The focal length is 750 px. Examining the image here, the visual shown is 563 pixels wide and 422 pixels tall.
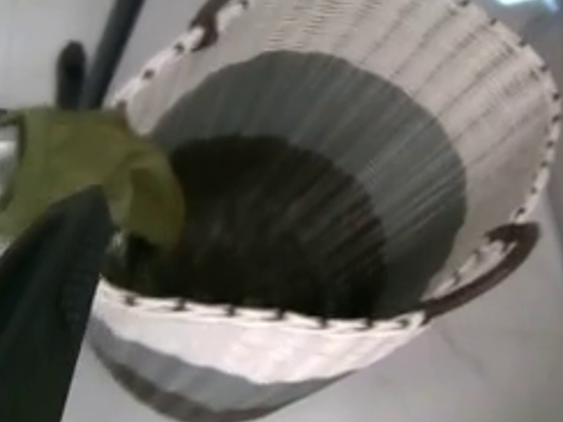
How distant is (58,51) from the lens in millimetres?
1058

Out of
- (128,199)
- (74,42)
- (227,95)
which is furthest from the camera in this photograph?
(74,42)

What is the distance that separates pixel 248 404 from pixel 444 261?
24.7 centimetres

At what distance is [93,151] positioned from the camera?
17.79 inches

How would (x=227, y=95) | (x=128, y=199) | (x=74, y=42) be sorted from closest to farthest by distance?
(x=128, y=199), (x=227, y=95), (x=74, y=42)

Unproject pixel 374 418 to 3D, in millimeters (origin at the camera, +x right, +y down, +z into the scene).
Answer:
(130, 287, 1016)

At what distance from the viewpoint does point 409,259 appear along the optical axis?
2.892ft

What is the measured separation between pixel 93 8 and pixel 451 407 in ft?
2.569

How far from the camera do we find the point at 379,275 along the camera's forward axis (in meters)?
0.933

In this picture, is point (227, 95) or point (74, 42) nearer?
point (227, 95)

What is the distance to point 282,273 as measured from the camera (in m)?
1.038

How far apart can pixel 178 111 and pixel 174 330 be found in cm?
25.9

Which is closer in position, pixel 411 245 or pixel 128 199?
pixel 128 199

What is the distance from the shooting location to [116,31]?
2.296 feet

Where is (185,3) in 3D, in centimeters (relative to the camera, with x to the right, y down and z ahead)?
(-14.7, -32.4, 118.8)

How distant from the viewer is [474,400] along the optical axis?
1095mm

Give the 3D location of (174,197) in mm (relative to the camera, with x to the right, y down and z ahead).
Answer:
(-77, -10, 548)

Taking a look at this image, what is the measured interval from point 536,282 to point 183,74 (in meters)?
0.837

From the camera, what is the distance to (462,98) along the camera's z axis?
82.9 cm

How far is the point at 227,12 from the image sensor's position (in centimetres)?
57.8

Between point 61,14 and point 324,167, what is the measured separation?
444 millimetres

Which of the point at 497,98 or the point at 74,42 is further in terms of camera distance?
the point at 74,42

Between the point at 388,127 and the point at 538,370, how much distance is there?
1.757 feet
